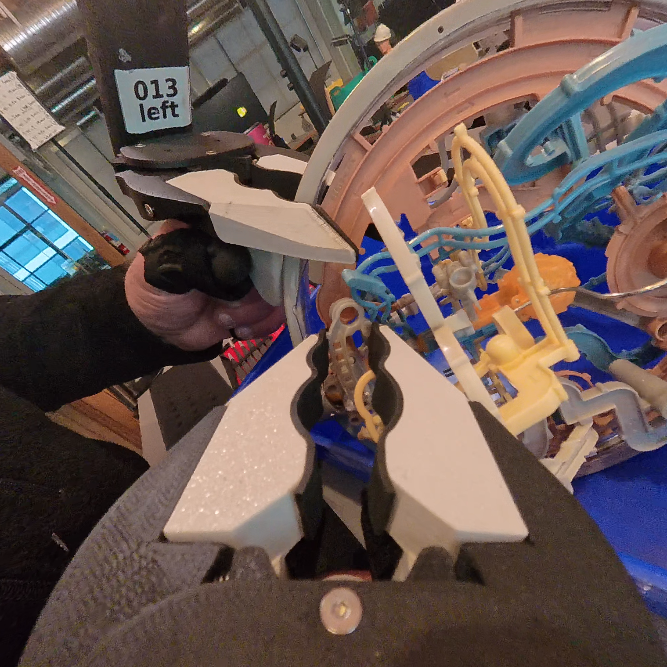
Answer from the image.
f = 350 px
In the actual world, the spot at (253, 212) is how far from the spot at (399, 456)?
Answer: 11.4 cm
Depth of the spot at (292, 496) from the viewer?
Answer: 6.7 cm
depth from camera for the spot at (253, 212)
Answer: 14.8 cm
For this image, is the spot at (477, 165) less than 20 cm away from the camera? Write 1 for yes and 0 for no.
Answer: 1
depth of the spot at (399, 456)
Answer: 7.6 cm
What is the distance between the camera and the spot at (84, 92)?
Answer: 524.8 cm
